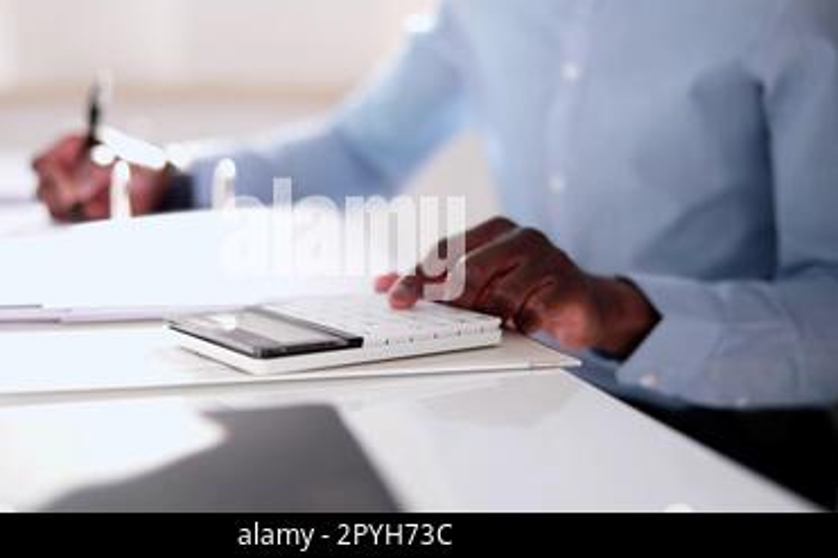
What is the true length of the white calculator, not its size in pixels?
A: 6.2 inches B: 4.0 inches
=> A
Quick one: depth of the white calculator?
A: 35.5 inches B: 70.3 inches
=> A
